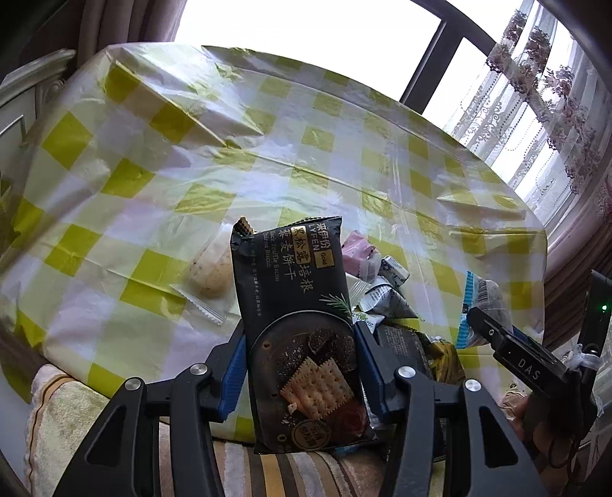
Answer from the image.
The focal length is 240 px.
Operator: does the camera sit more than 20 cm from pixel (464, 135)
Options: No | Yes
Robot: Yes
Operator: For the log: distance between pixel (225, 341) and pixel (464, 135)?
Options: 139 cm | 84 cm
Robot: 84 cm
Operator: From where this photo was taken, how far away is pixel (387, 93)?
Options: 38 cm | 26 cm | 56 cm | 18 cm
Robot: 56 cm
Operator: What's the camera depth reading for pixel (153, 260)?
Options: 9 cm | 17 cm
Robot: 17 cm
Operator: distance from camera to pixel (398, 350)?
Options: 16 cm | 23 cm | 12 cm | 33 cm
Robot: 16 cm
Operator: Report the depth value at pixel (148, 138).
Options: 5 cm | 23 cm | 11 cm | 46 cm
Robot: 23 cm
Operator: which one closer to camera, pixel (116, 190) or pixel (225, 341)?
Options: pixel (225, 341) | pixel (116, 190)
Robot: pixel (225, 341)
